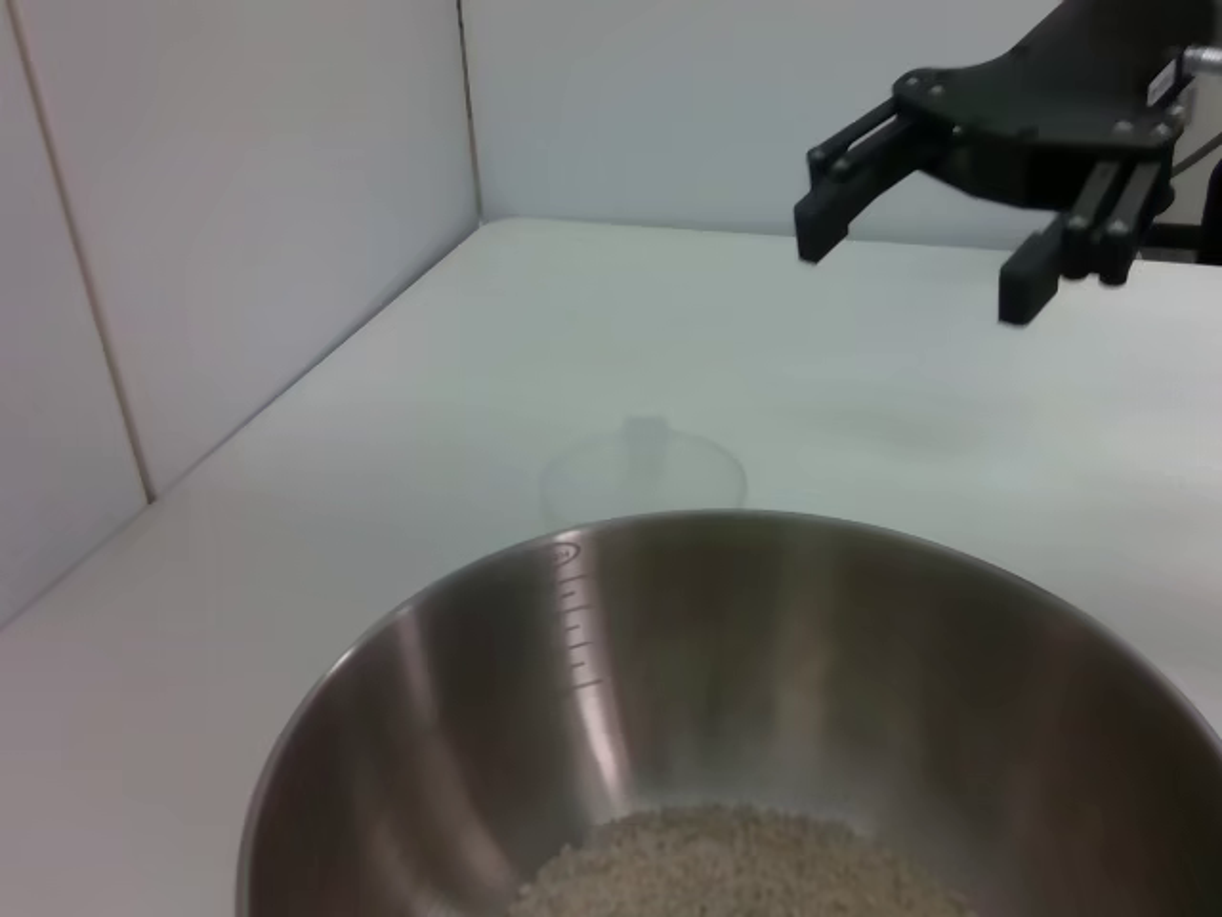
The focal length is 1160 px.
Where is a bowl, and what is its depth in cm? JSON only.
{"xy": [631, 705], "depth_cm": 36.5}
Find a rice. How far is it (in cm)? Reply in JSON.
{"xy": [747, 870], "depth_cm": 34.8}
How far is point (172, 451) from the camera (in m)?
0.556
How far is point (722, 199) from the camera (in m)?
0.799
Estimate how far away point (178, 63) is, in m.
0.528
